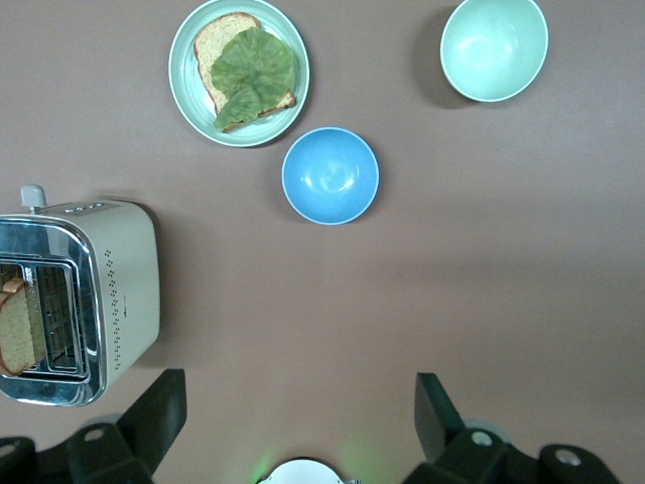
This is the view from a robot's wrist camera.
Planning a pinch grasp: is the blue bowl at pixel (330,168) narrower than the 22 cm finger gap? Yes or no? yes
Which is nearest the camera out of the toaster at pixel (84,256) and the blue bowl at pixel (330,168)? the toaster
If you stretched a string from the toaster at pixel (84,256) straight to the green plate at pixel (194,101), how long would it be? 268 mm
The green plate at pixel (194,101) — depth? 569 mm
